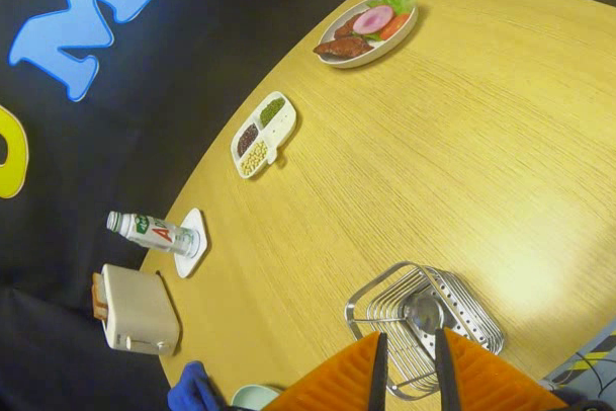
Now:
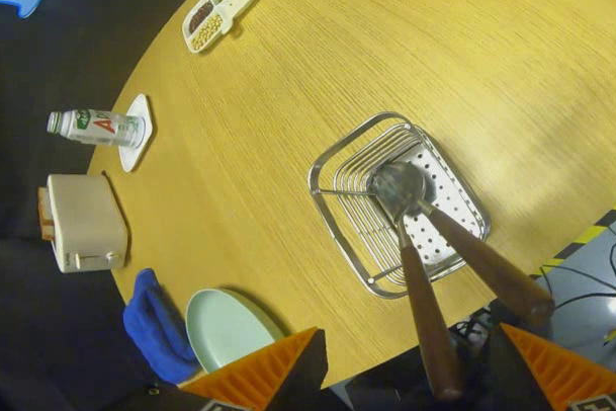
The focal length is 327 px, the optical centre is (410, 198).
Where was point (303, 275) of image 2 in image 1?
hidden
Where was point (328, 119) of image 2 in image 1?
[364, 253]
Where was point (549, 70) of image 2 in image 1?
[553, 196]
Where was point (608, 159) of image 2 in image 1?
[611, 271]
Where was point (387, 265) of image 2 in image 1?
[412, 375]
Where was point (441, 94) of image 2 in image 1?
[460, 229]
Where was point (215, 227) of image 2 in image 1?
[265, 336]
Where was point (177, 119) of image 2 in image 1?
[229, 238]
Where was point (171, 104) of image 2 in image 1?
[224, 223]
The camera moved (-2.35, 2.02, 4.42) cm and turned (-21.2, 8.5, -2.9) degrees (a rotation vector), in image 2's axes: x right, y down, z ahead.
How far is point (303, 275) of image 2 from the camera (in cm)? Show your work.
In image 1: hidden, so can't triangulate
Depth by eye ≈ 30.8 cm
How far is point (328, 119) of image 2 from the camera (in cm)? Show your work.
In image 1: (364, 253)
Lens distortion: too large to triangulate
Depth by eye ≈ 29.8 cm
